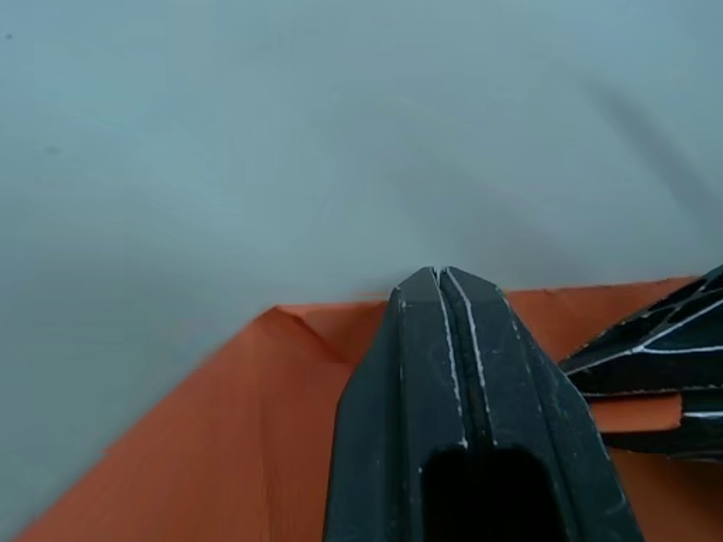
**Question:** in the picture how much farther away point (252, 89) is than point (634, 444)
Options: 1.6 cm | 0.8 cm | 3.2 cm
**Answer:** 3.2 cm

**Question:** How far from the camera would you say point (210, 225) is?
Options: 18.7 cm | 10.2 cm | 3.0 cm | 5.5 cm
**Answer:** 10.2 cm

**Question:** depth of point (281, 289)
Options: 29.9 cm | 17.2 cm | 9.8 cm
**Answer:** 9.8 cm

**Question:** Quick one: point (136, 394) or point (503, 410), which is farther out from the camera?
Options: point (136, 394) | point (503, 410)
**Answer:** point (136, 394)

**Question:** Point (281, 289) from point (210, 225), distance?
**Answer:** 1.8 cm

